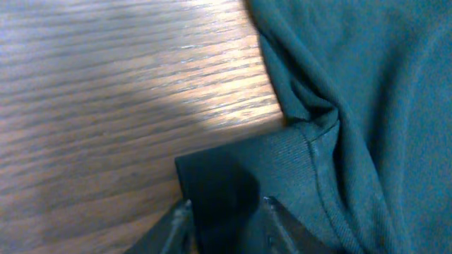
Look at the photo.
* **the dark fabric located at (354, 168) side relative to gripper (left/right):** Right.
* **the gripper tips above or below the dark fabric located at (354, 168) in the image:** Below.
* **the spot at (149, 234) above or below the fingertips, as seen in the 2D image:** Below.
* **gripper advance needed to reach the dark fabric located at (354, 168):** 0.029 metres.
